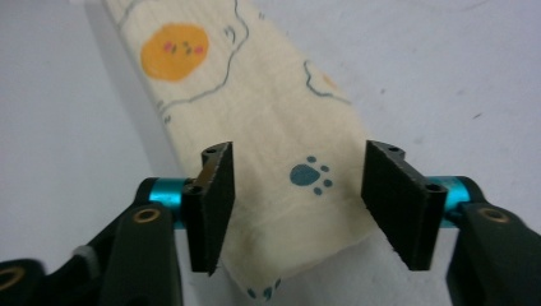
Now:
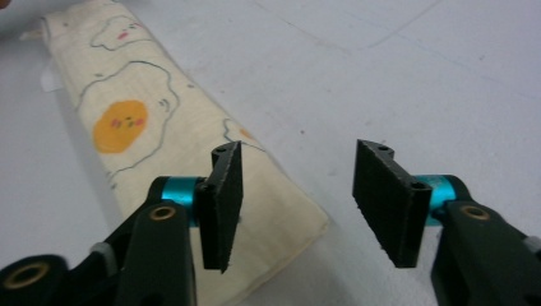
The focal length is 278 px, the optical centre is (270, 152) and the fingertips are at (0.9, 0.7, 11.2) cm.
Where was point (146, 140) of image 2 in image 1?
[207, 73]
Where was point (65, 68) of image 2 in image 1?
out of view
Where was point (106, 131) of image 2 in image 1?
[157, 55]
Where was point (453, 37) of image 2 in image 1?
out of view
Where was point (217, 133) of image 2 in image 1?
[298, 79]
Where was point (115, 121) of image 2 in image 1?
[169, 45]
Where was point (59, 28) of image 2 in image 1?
out of view
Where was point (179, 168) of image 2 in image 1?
[251, 115]
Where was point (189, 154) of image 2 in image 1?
[264, 100]
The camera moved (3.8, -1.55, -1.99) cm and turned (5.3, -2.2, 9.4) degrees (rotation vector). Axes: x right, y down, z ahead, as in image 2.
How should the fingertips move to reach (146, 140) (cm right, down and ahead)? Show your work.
Same point in image 1: (207, 73)
Lens distortion: small
With the camera's turn undone = (207, 73) rotated by (-5.3, 2.2, -9.4) degrees = (210, 111)
Parallax in x = 210 − 146 = 64 px
Pixels from centre = 210 − 270 = -60 px
Depth = (focal length × move right − pixels from centre × move ahead) ÷ parallax = (278 × 3.8 − (-60) × (-1.99)) ÷ 64 = (1056.4 − 119.4) ÷ 64 = 937 ÷ 64 = 14.6 cm
Right of the camera = (x − centre x) × depth ÷ focal length = (146 − 270) × 14.6 ÷ 278 = -6.5 cm
Down from the camera = (y − centre y) × depth ÷ focal length = (140 − 152) × 14.6 ÷ 278 = -0.6 cm
Offset = (right, down, depth) − fingertips = (-6.5, -0.6, 14.6) − (0.9, 0.7, 11.2) = (-7.4, -1.3, 3.4) cm
Between the fingers? no
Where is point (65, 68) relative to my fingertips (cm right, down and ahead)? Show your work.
Same point in image 1: out of view, so can't triangulate
Depth by eye ≈ 21.5 cm
Right of the camera ≈ -16.0 cm
Down from the camera ≈ -6.6 cm
Offset = (right, down, depth) − fingertips = (-16.0, -6.6, 21.5) − (0.9, 0.7, 11.2) = (-16.9, -7.3, 10.3) cm
Between the fingers? no
